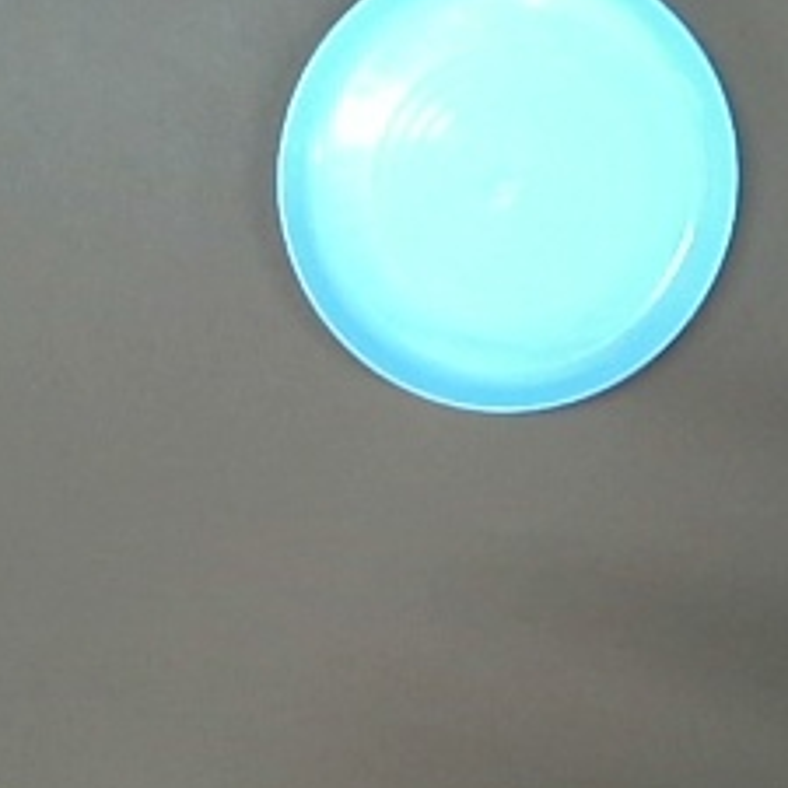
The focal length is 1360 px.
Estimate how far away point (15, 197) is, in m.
0.58
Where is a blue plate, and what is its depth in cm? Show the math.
Location: (506, 176)
Edges: (278, 178), (740, 178)
Size in pixels = 740 - 278 = 462 px
Real size ~ 18.8 cm
Distance from the camera = focal length * real size / size in pixels = 1360 * 18.8 / 462 = 55.3 cm
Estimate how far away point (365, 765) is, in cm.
61.7
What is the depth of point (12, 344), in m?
0.59
